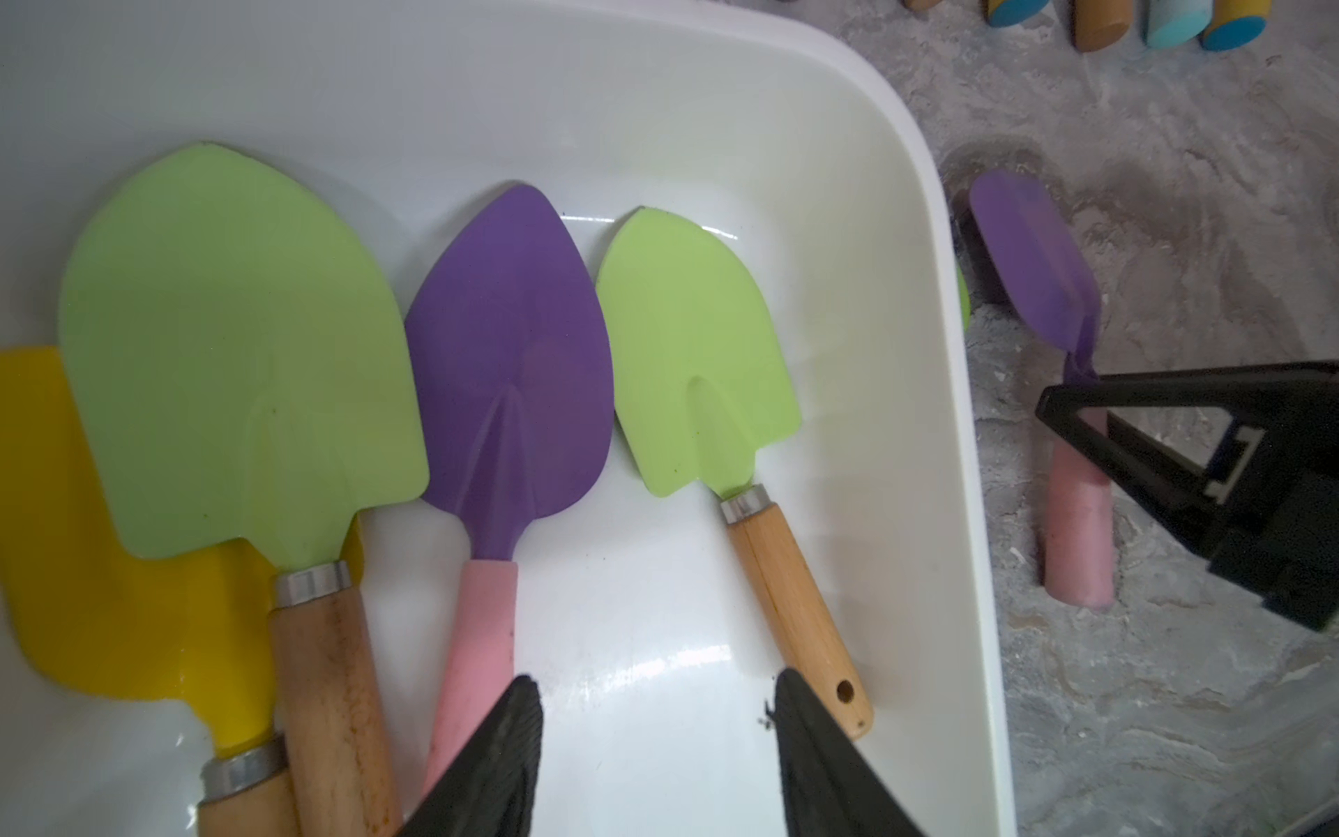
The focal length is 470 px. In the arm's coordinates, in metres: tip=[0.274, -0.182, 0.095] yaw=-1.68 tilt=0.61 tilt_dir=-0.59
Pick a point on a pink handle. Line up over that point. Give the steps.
Pink handle: pixel (481, 658)
Going straight down, the gripper lands at: (592, 594)
Gap right in the picture ≈ -0.036 m
Gap up in the picture ≈ -0.009 m
Picture right, in the arm's axes = (cos(yaw), sin(yaw)) = (cos(-1.68), sin(-1.68)) = (-0.109, -0.994)
Picture up, in the arm's axes = (-sin(yaw), cos(yaw)) = (0.994, -0.109)
Move = gap right · picture right + gap up · picture up = -0.036 · (-0.109, -0.994) + (-0.009) · (0.994, -0.109) = (-0.005, 0.037) m
Goal = tip + move = (0.274, -0.182) + (-0.005, 0.037) = (0.269, -0.145) m
Length of the move = √((-0.005)² + 0.037²) = 0.037 m
Lined up before moving (within 0.02 m)? 0.037 ≥ 0.02, so no
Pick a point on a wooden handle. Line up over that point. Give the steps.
Wooden handle: pixel (788, 594)
Going straight down, the gripper lands at: (592, 594)
Gap right in the picture ≈ 0.065 m
Gap up in the picture ≈ 0.000 m
Picture right, in the arm's axes = (cos(yaw), sin(yaw)) = (cos(-1.68), sin(-1.68)) = (-0.109, -0.994)
Picture up, in the arm's axes = (-sin(yaw), cos(yaw)) = (0.994, -0.109)
Move = gap right · picture right + gap up · picture up = 0.065 · (-0.109, -0.994) + 0.000 · (0.994, -0.109) = (-0.007, -0.065) m
Goal = tip + move = (0.274, -0.182) + (-0.007, -0.065) = (0.267, -0.247) m
Length of the move = √((-0.007)² + (-0.065)²) = 0.065 m
Lined up before moving (within 0.02 m)? 0.065 ≥ 0.02, so no
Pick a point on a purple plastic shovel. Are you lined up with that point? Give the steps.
Purple plastic shovel: pixel (504, 323)
Going straight down, the gripper lands at: (592, 594)
Gap right in the picture ≈ -0.030 m
Gap up in the picture ≈ 0.085 m
Picture right, in the arm's axes = (cos(yaw), sin(yaw)) = (cos(-1.68), sin(-1.68)) = (-0.109, -0.994)
Picture up, in the arm's axes = (-sin(yaw), cos(yaw)) = (0.994, -0.109)
Move = gap right · picture right + gap up · picture up = -0.030 · (-0.109, -0.994) + 0.085 · (0.994, -0.109) = (0.088, 0.021) m
Goal = tip + move = (0.274, -0.182) + (0.088, 0.021) = (0.362, -0.161) m
Length of the move = √(0.088² + 0.021²) = 0.090 m
Lined up (within 0.02 m)? 0.090 ≥ 0.02, so no
